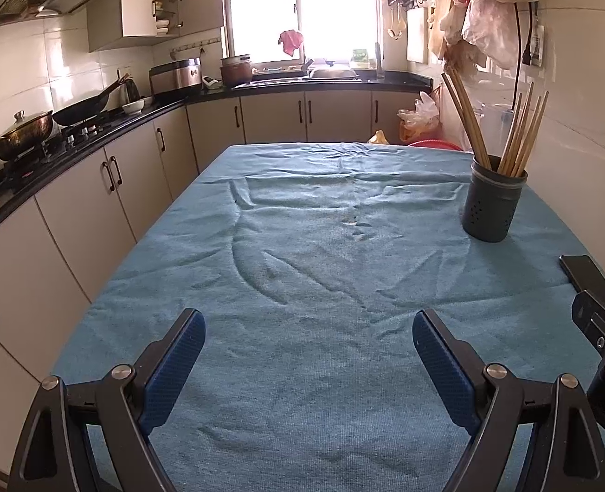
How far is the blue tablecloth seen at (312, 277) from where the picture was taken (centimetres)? 30.3
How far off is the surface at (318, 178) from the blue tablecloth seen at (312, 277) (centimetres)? 24.6
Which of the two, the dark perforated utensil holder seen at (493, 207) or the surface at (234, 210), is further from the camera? surface at (234, 210)
